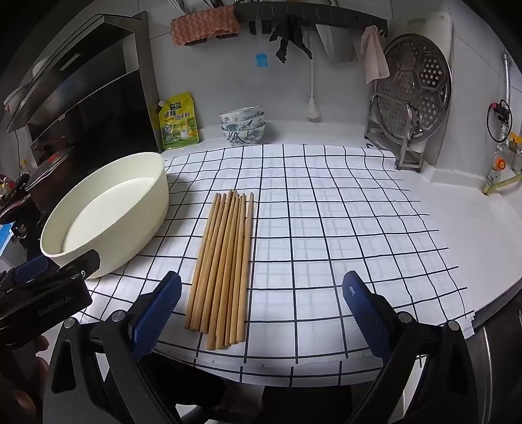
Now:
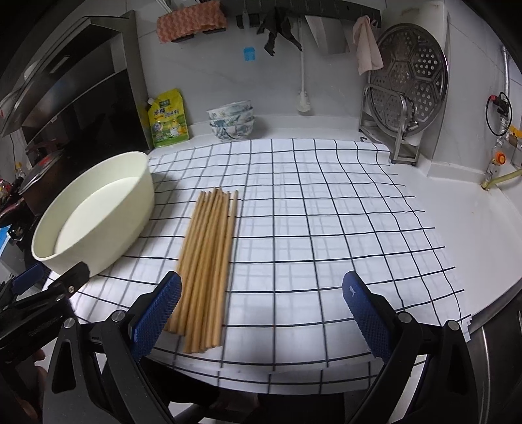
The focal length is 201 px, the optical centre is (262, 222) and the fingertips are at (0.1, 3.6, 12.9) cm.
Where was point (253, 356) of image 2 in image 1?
[276, 350]
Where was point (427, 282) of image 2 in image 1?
[433, 280]
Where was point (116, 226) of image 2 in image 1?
[134, 224]
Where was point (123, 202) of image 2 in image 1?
[141, 201]
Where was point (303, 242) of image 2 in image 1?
[318, 242]
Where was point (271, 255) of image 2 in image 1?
[288, 255]
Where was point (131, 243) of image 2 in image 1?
[147, 242]
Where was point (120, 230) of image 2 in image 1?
[137, 229]
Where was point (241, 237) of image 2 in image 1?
[259, 237]
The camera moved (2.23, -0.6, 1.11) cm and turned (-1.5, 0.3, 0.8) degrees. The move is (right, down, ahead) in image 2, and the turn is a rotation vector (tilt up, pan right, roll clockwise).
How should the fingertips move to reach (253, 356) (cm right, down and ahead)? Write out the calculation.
Same point in image 1: (276, 350)
Lens distortion: too large to triangulate
Depth by eye ≈ 15.4 cm
Right of the camera ≈ -0.9 cm
Down from the camera ≈ 12.3 cm
Offset = (right, down, depth) − fingertips = (-0.9, 12.3, 15.4) − (0.1, 3.6, 12.9) = (-1.0, 8.7, 2.5) cm
Would the fingertips close on that exact spot? no
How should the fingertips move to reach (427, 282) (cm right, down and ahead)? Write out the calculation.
Same point in image 1: (433, 280)
Lens distortion: large, but it mostly cancels out here
Corrected for the turn = (433, 280) rotated by (1.5, -0.3, -0.8) degrees = (431, 272)
Parallax in y = 272 − 282 = -10 px
Pixels from centre = 272 − 222 = 50 px
Depth = (focal length × move down − pixels from centre × move ahead) ÷ parallax = (201 × (-0.6) − 50 × 1.11) ÷ (-10) = (-120.6 − 55.5) ÷ (-10) = -176.1 ÷ (-10) = 17.6 cm
Right of the camera ≈ 20.3 cm
Down from the camera ≈ 7.4 cm
Offset = (right, down, depth) − fingertips = (20.3, 7.4, 17.6) − (0.1, 3.6, 12.9) = (20.2, 3.8, 4.7) cm
Would the fingertips close on that exact spot? no
